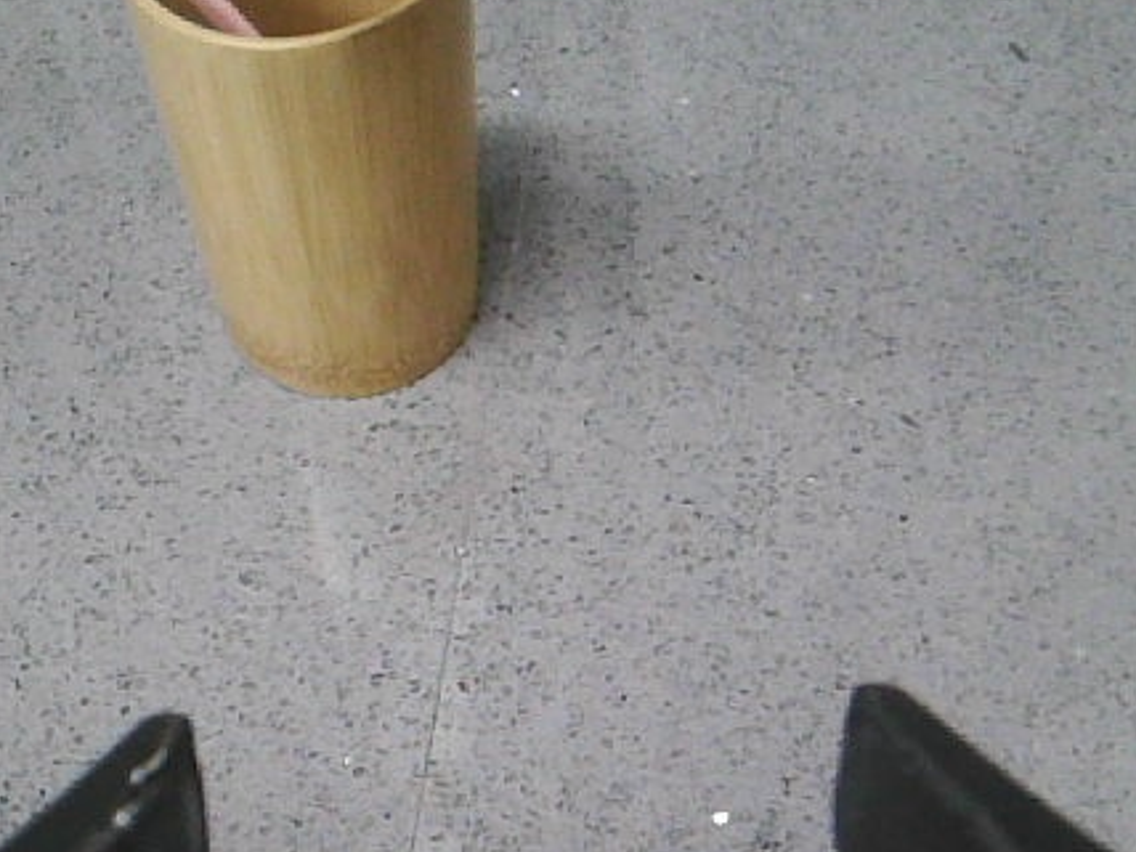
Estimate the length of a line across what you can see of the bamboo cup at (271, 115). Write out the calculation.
True size ~ 7.5 cm
Endpoints: (162, 119), (472, 110)
Apparent size = sqrt((472 - 162)**2 + (119 - 110)**2) = 310 px
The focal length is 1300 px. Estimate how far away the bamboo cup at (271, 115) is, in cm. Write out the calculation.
Distance = focal length * true size / apparent size = 1300 * 7.5 / 310 = 31.5 cm
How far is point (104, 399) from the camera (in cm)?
38.1
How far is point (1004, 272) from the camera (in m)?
0.412
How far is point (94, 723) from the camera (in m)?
0.326
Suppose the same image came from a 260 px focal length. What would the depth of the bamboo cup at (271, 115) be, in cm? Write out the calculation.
Distance = focal length * true size / apparent size = 260 * 7.5 / 310 = 6.3 cm
